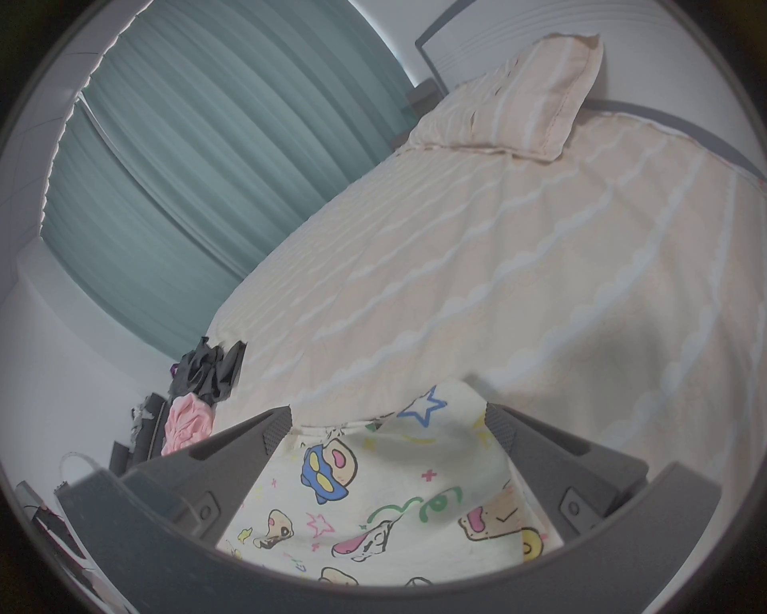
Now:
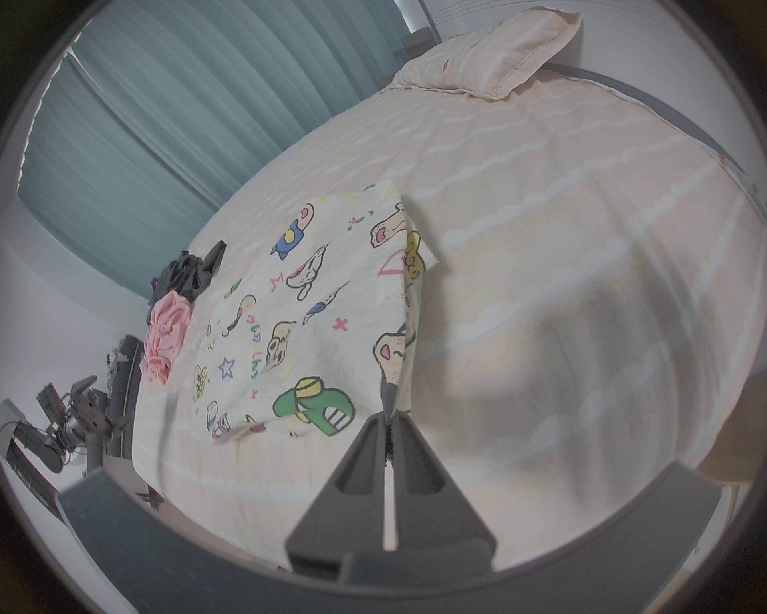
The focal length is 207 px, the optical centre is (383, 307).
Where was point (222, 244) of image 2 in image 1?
[241, 344]
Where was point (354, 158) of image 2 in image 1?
[390, 256]
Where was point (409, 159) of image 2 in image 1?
[476, 276]
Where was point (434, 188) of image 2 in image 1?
[536, 354]
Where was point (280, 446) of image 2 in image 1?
out of view
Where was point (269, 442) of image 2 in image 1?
out of view
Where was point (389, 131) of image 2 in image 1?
[426, 213]
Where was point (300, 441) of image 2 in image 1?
out of view
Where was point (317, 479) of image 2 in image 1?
out of view
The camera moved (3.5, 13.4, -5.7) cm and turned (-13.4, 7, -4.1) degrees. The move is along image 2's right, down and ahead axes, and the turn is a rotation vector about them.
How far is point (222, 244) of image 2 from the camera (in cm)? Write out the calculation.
Match in image 1: (241, 344)
Lens distortion: too large to triangulate
Depth ≈ 45.3 cm
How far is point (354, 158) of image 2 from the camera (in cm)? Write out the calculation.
Match in image 1: (390, 256)
Lens distortion: too large to triangulate
Depth ≈ 33.3 cm
